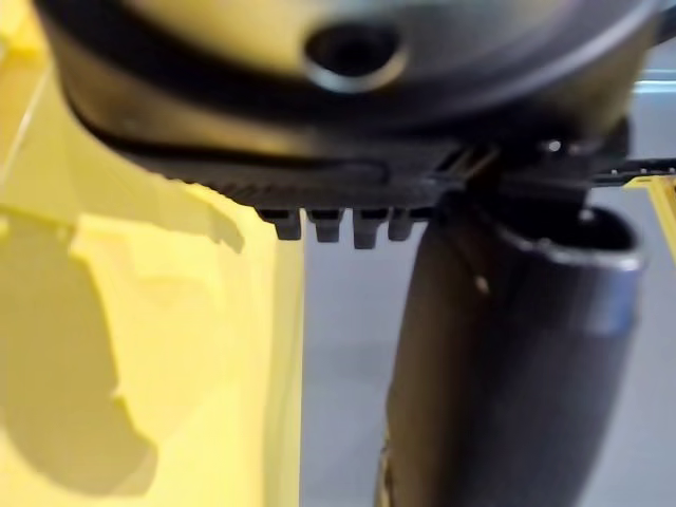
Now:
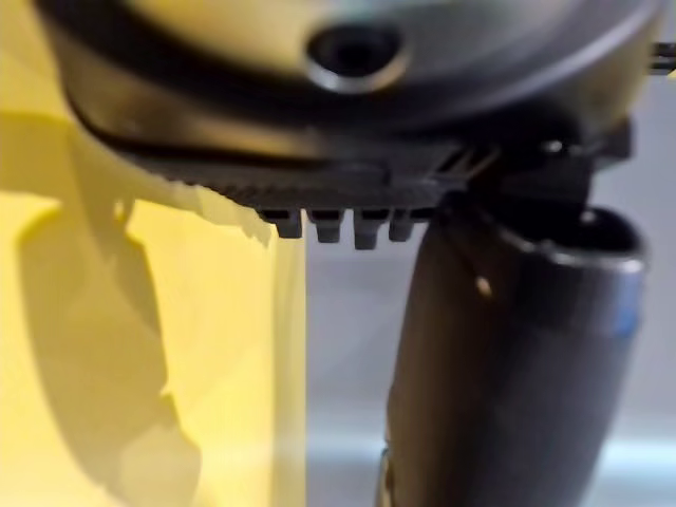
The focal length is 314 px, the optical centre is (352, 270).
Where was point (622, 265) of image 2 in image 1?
on the gripper
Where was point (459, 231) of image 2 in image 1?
on the gripper
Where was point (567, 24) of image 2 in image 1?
on the gripper
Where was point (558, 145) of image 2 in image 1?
on the gripper
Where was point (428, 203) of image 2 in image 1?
on the gripper
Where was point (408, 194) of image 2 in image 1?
on the gripper
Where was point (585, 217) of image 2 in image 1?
on the gripper
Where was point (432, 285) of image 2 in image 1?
on the gripper
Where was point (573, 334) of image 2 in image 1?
on the gripper
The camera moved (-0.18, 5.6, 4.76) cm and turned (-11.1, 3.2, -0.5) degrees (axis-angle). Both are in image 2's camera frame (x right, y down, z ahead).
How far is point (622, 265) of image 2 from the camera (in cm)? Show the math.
Same point in image 1: it moves with the camera, so can't triangulate
Depth ≈ 3.6 cm
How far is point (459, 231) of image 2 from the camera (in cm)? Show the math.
Same point in image 1: it moves with the camera, so can't triangulate
Depth ≈ 5.1 cm
